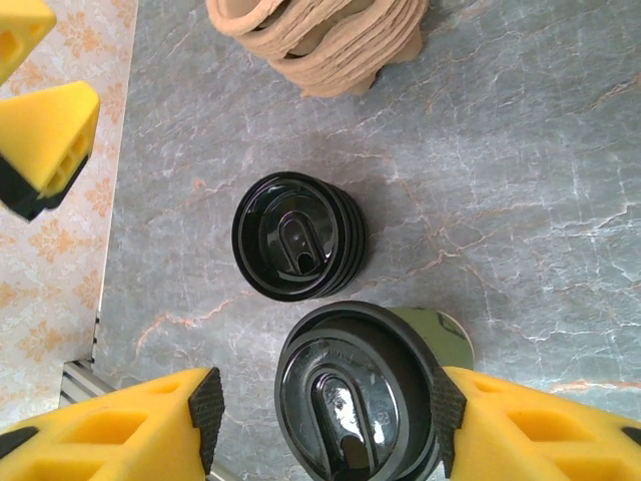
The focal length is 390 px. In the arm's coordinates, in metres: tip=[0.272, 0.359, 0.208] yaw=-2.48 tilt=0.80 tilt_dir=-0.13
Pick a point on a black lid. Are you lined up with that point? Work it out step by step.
Black lid: at (360, 398)
Spot straight below the gripper: (501, 312)
Gap right in the picture: about -0.032 m
Gap up in the picture: about -0.027 m
Picture right, in the arm's axes = (cos(yaw), sin(yaw)) = (cos(-2.48), sin(-2.48)) = (-0.789, -0.614)
Picture up, in the arm's axes = (-sin(yaw), cos(yaw)) = (0.614, -0.789)
Move = gap right * picture right + gap up * picture up = -0.032 * (-0.789, -0.614) + (-0.027) * (0.614, -0.789) = (0.009, 0.041) m
Goal = tip + move = (0.272, 0.359) + (0.009, 0.041) = (0.281, 0.400) m
Length of the move = sqrt(0.009^2 + 0.041^2) = 0.042 m
Lined up (within 0.02 m)? 0.042 >= 0.02, so no
